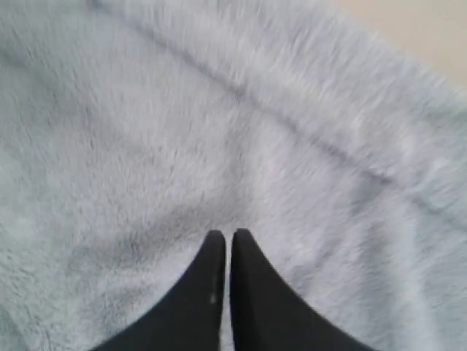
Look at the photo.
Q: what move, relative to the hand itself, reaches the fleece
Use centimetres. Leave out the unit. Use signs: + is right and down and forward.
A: [-3.2, -2.8, 6.9]
